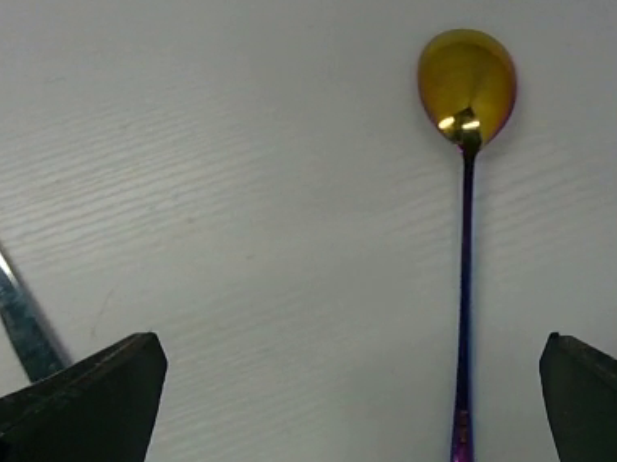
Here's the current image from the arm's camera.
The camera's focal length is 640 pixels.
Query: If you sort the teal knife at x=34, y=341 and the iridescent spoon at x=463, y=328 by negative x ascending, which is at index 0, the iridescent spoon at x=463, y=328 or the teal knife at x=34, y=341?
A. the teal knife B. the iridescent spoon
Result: B. the iridescent spoon
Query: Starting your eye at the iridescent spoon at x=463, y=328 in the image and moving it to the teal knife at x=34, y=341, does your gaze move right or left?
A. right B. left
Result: B. left
